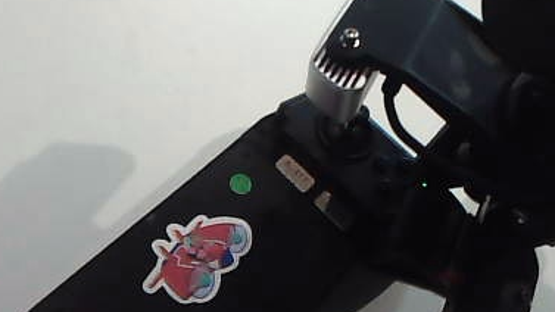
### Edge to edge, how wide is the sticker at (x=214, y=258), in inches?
roughly 1.5 in

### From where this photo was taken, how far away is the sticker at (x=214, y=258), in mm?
roughly 283 mm

